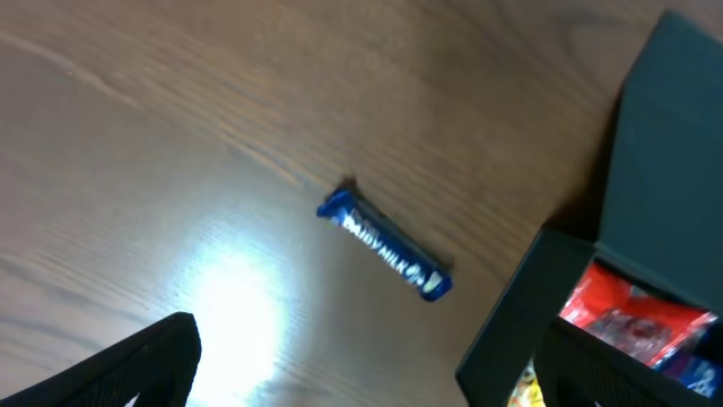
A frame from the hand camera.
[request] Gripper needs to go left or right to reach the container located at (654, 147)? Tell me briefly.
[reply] Going by the photo, right.
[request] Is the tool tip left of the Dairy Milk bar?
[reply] yes
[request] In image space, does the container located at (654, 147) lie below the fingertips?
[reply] No.
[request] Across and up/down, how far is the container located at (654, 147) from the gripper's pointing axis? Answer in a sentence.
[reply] Move the gripper 10.6in to the right and 1.1in down.
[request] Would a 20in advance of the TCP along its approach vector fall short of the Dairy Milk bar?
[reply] no
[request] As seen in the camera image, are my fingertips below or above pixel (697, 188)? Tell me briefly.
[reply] In the camera image, the fingertips are below pixel (697, 188).
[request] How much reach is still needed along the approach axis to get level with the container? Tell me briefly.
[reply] About 10.0in, forward only.
